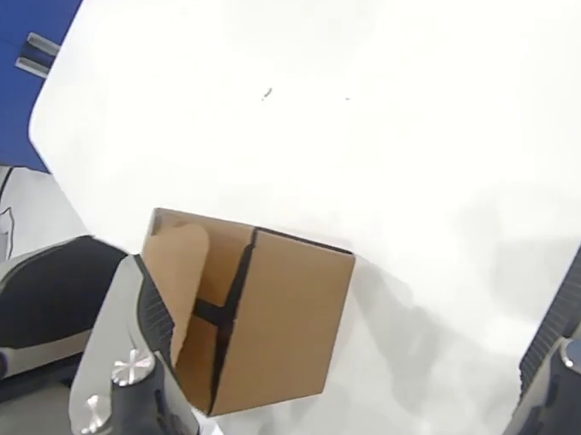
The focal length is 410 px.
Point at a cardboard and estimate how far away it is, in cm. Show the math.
Location: (254, 302)
Edge pixels: (210, 413), (256, 227)
Size in the image = √((256 - 210)² + (413 - 227)²) = 192 px
Actual size ≈ 8.1 cm
Depth = focal length × actual size / size in the image = 410 × 8.1 / 192 = 17.3 cm
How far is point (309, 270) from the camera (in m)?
0.205
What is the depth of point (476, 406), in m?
0.189
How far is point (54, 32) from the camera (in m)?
1.040
